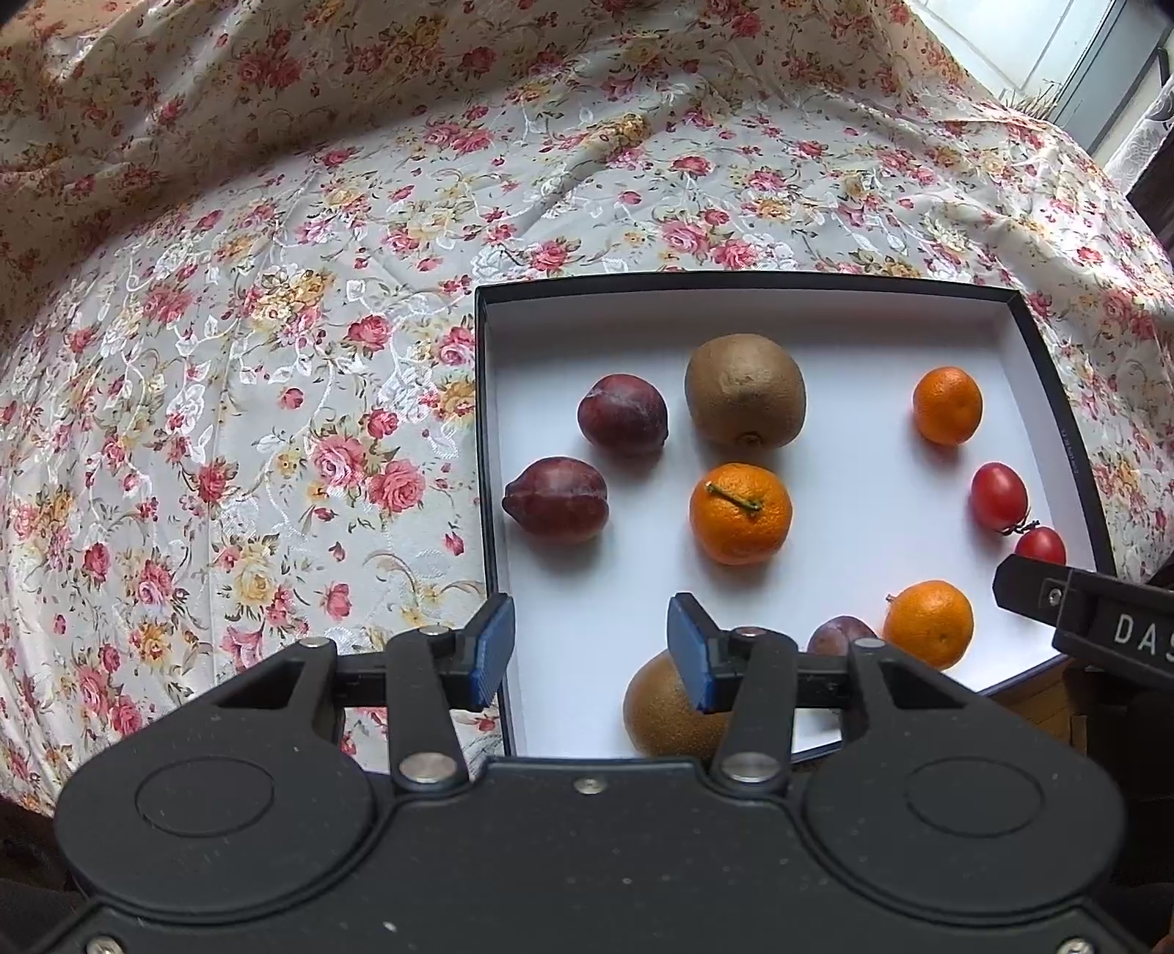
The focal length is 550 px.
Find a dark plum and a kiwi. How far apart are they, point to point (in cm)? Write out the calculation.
Dark plum: at (556, 498), depth ≈ 21.3 cm
Kiwi: at (743, 385), depth ≈ 21.5 cm
Offset in the image plane ≈ 8.8 cm
Depth offset = 21.5 − 21.3 = 0.2 cm
Straight-line distance = √(offset in the image plane² + depth offset²) = √(8.8² + 0.2²) = 8.8 cm
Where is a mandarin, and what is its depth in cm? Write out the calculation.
Pixel: (739, 508)
Opposite edges: (741, 463), (741, 564)
Apparent size = 564 − 463 = 101 px
True size ≈ 4.1 cm
Distance = focal length × true size / apparent size = 550 × 4.1 / 101 = 22.3 cm
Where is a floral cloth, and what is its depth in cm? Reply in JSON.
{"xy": [258, 207], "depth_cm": 31.1}
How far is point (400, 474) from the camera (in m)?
0.243
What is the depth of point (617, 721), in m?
0.212
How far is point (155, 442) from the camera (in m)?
0.244
